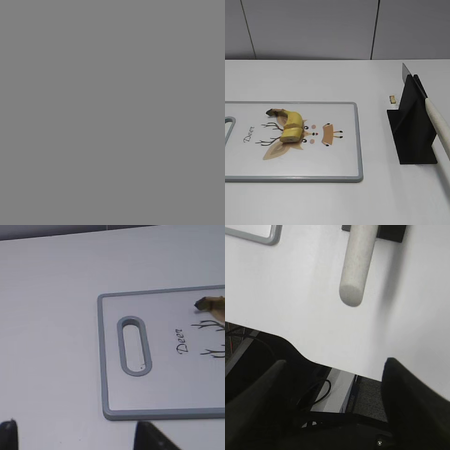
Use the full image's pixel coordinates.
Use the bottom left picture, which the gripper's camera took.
Where does the board seen at (169, 409) sit, left or right, with respect to the gripper?
A: right B: left
A

would 400 millimeters of forward travel leave the gripper short of the board seen at (169, 409)
A: No B: Yes
A

